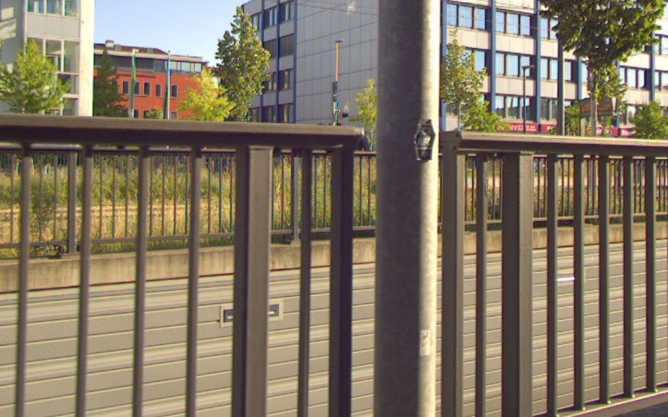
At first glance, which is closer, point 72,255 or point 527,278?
point 72,255

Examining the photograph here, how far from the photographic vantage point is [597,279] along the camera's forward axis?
417 inches

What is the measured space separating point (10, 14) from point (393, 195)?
40.2 m

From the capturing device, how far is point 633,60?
65.4m

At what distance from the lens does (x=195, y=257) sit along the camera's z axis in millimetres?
7156

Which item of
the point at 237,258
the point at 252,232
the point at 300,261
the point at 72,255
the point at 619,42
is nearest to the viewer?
the point at 72,255

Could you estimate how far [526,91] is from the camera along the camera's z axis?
192 feet

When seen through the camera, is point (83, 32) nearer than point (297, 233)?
No

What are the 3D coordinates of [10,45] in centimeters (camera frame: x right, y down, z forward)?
(-1774, -852, 3654)

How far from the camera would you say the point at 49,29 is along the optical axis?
36.4 metres

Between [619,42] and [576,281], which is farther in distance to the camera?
[619,42]

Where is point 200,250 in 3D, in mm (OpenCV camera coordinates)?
(-1369, 406, 7083)

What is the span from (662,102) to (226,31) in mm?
57393

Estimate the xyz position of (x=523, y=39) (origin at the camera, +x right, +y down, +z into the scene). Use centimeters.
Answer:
(1564, -1341, 5742)

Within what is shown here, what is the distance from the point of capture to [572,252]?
402 inches

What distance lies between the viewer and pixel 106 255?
6581 mm

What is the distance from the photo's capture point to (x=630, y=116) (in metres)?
62.0

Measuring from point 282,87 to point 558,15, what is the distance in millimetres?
57131

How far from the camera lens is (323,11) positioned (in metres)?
56.2

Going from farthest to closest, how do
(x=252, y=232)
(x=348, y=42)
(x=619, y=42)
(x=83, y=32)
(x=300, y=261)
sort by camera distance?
(x=348, y=42), (x=83, y=32), (x=619, y=42), (x=252, y=232), (x=300, y=261)

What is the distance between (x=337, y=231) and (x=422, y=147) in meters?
6.85

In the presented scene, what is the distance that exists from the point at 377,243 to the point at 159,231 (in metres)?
2.63

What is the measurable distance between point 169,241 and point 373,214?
8.66 feet
